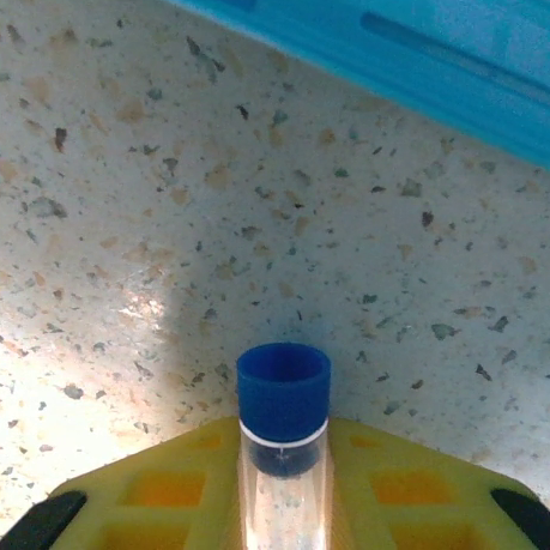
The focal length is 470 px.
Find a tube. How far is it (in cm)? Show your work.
Pixel: (291, 517)
Edge pixels: (241, 447), (327, 446)
Apparent size = √((327 − 241)² + (447 − 446)²) = 86 px
Real size ≈ 1.4 cm
Distance = focal length × real size / apparent size = 470 × 1.4 / 86 = 7.7 cm
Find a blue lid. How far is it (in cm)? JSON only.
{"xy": [283, 403], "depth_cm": 7.1}
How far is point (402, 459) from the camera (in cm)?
7.2
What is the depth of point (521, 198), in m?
0.074
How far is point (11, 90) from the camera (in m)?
0.071
